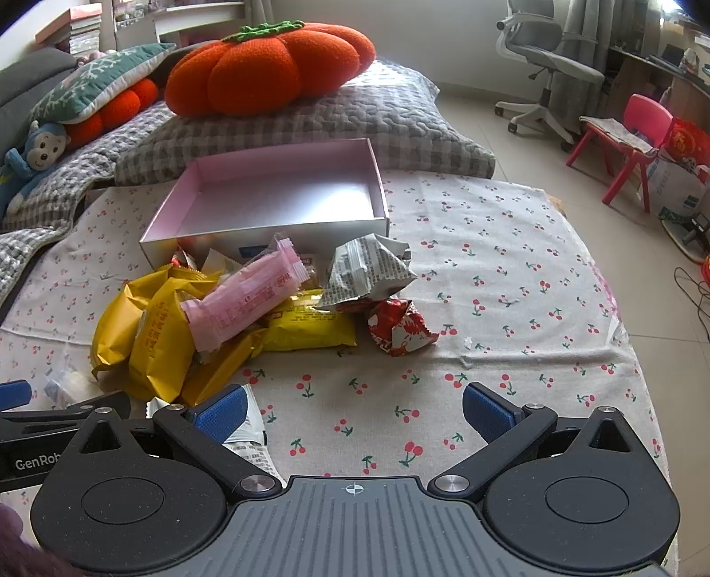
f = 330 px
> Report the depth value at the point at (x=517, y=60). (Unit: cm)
roughly 118.5 cm
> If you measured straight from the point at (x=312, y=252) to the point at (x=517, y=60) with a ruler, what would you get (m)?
roughly 1.717 m
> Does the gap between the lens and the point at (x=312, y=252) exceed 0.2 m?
yes
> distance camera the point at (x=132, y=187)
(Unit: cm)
roughly 44.6 cm
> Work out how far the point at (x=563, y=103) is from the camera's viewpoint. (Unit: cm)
roughly 141.3 cm
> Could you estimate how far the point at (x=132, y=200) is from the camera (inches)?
roughly 17.0 in
